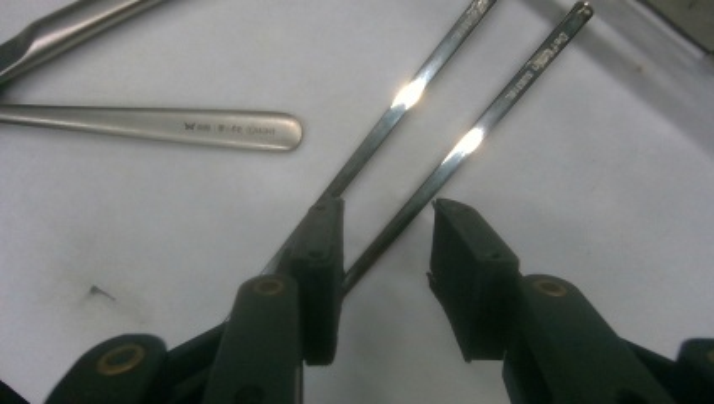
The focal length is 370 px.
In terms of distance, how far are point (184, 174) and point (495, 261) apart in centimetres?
10.5

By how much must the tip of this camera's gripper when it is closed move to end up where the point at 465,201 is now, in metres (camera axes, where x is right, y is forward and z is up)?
(0.028, 0.013, 0.007)

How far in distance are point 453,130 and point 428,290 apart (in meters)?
0.055

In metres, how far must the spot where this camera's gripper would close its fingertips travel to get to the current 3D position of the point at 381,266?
0.021

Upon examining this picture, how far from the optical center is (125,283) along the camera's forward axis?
0.127 meters

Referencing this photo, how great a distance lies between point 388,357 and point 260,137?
88 mm

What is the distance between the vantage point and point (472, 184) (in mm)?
125

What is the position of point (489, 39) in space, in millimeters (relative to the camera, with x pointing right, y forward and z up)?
(45, 124, 55)

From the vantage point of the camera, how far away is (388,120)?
12.5 cm

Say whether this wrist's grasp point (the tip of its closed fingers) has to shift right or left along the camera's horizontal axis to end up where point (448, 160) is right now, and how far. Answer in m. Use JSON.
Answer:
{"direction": "right", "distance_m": 0.023}

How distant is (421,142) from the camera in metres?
0.125

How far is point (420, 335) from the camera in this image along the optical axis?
0.126m

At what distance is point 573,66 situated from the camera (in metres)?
0.123

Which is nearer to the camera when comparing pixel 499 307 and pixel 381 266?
pixel 499 307

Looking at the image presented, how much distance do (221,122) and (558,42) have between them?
0.383 ft

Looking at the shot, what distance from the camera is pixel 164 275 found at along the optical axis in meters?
0.127

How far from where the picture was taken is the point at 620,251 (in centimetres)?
12.4

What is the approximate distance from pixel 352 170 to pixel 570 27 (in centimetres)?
8.8

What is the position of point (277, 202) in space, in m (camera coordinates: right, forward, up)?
(-0.027, 0.126, 0.000)

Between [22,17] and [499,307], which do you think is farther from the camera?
[22,17]

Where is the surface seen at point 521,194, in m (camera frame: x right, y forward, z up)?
(0.056, 0.125, 0.003)

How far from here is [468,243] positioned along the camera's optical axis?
7.7 centimetres

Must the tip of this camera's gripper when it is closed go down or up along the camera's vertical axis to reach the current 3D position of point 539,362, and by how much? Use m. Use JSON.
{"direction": "down", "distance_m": 0.018}

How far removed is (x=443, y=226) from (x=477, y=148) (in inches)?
1.81
